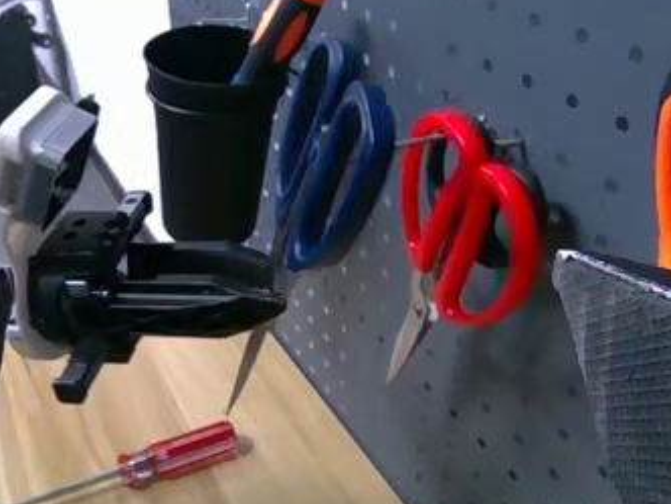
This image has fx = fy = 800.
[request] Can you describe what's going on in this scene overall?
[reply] A black and white robotic gripper is near a gray pegboard where scissors with blue handles and scissors with red handles are hanging. A black cup holds a tool with an orange and black handle, and a screwdriver with a red handle lies on the wooden surface below.
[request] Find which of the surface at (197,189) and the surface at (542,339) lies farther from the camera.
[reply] surface at (197,189)
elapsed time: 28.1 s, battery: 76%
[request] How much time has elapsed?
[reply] The elapsed time is 28.1 s.
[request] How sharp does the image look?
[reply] The image is somewhat soft and slightly blurry, though the main objects are still easy to make out.
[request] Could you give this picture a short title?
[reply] Robot Gripper Beside a Tool Pegboard
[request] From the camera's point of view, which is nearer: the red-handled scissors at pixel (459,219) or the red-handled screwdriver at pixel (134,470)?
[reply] red-handled scissors
